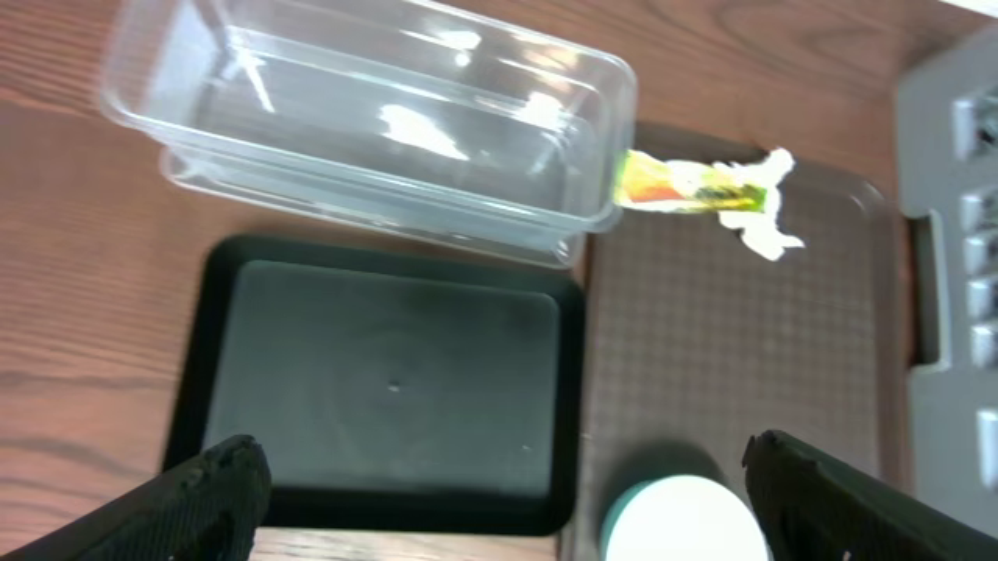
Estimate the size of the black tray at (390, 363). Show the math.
True size ≈ 28.4 cm
Edge pixels: (186, 371), (577, 420)
Size in pixels = √((577 − 186)² + (420 − 371)²) = 394 px
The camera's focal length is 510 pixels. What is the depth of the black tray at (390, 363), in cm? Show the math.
Depth = focal length × true size / size in pixels = 510 × 28.4 / 394 = 36.8 cm
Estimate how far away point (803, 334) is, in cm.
45.1
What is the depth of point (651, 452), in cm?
40.3
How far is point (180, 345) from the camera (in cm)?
35.8
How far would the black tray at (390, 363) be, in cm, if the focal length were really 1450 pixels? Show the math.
Depth = focal length × true size / size in pixels = 1450 × 28.4 / 394 = 104.5 cm
